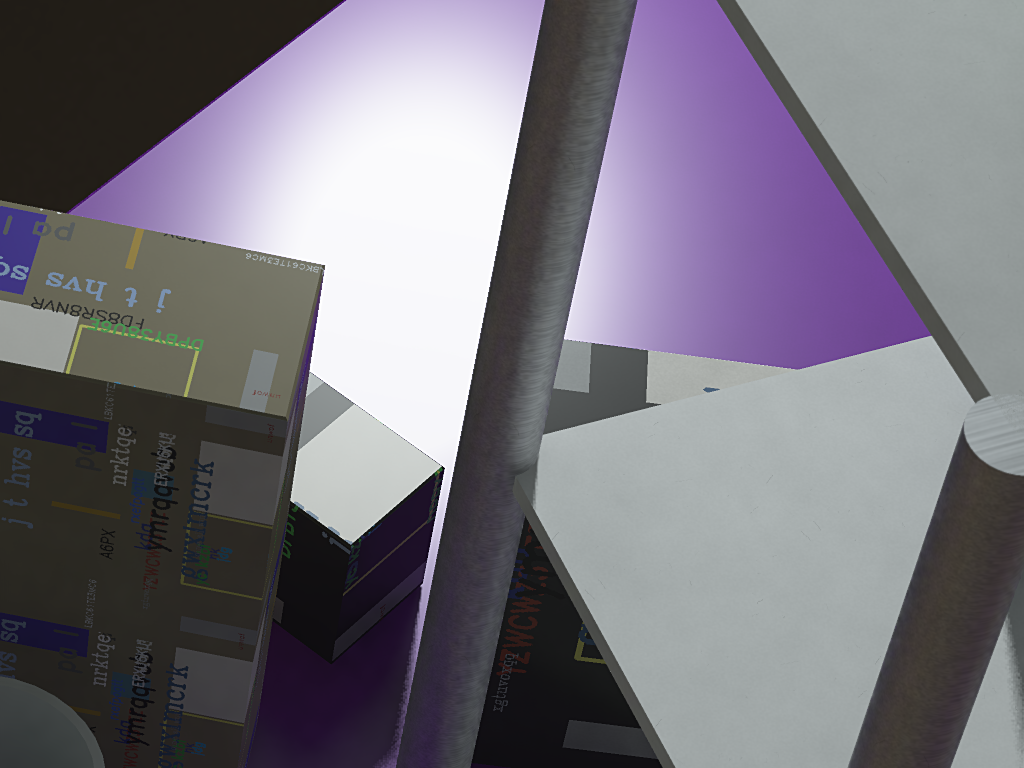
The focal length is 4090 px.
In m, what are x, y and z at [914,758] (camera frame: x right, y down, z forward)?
(0.086, 0.080, 0.879)

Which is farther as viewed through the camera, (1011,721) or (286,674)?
(286,674)

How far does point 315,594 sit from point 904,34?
44.8 centimetres

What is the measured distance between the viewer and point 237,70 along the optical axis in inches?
88.07

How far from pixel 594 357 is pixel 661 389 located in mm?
22

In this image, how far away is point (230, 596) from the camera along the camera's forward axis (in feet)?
3.752

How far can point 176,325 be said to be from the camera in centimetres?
110.1

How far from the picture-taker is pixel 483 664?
1137mm

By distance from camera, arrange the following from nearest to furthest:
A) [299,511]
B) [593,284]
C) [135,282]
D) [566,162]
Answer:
[566,162]
[135,282]
[299,511]
[593,284]

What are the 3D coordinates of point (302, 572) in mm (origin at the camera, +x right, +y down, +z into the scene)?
(-66, 59, 1283)

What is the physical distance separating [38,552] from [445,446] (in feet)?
0.835

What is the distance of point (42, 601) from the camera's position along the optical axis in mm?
1157

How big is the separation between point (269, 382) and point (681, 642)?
135mm

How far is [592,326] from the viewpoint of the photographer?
1414 millimetres

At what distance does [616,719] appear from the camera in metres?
1.264

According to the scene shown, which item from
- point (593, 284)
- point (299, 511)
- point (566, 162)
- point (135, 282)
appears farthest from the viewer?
point (593, 284)

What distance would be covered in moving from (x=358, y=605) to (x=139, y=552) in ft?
0.551

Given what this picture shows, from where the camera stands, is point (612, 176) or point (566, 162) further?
point (612, 176)

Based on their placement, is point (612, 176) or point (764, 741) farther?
point (612, 176)

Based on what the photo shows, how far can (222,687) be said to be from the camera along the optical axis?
117.5cm

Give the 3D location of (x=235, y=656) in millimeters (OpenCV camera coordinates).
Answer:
(-79, 77, 1164)

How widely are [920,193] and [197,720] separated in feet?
1.317

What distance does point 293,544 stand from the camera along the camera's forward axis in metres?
1.278
